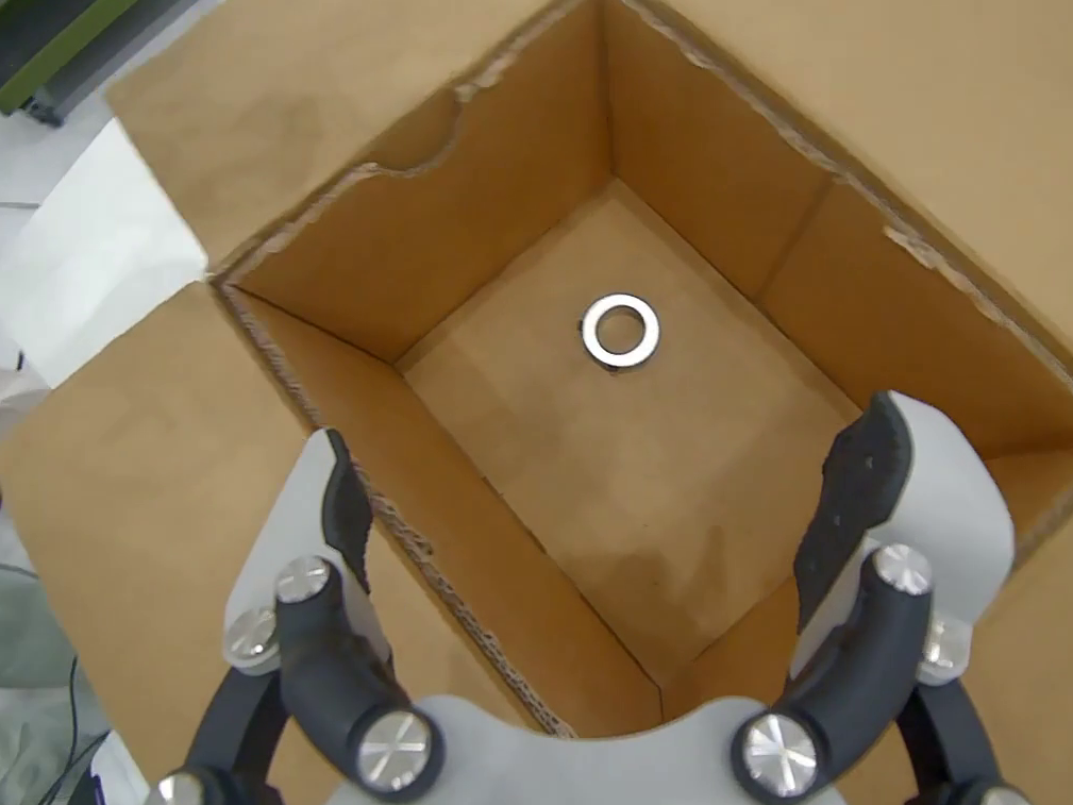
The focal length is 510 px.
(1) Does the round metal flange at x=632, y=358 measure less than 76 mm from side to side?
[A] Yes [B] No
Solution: [A] Yes
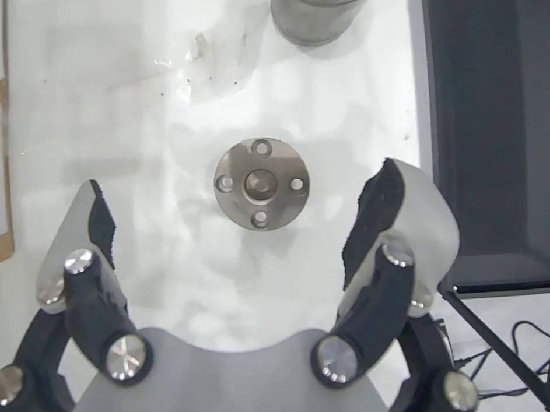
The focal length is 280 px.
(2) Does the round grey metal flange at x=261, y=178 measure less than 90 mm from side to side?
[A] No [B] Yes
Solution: [B] Yes
